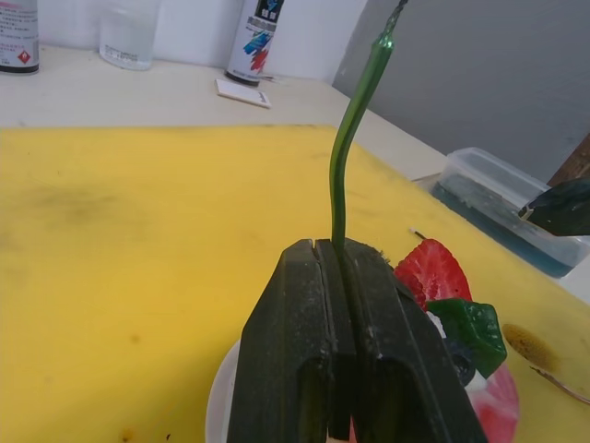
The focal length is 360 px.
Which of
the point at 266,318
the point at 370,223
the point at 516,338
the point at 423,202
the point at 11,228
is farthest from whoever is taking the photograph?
the point at 423,202

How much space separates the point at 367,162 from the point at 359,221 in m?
0.159

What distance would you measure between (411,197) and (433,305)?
0.317 meters

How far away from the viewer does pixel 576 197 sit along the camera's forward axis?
14.5cm

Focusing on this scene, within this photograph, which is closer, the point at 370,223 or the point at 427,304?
the point at 427,304

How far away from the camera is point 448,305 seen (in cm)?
13.0

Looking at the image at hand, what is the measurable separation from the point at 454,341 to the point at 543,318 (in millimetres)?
257

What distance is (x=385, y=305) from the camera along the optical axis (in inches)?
2.52

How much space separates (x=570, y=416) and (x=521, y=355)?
0.043 m

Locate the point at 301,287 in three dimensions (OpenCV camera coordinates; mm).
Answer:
(1, 12, 68)

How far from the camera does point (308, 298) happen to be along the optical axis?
0.214 ft

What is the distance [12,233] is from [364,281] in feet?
0.685

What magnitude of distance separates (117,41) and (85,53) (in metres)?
0.052

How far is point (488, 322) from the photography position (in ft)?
0.410

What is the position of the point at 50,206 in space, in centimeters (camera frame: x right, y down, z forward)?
(-15.0, -1.0, 22.0)

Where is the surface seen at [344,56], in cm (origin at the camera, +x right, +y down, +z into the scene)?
(11.4, -38.8, 84.8)

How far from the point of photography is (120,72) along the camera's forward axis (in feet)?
1.511

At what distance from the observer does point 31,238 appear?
19.6 centimetres

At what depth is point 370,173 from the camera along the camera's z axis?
44.3cm

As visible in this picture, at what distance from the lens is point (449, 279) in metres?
0.145

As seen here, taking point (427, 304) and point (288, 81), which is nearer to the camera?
point (427, 304)

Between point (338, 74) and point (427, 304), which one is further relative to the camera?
point (338, 74)

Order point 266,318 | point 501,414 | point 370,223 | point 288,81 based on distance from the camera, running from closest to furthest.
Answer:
point 266,318, point 501,414, point 370,223, point 288,81
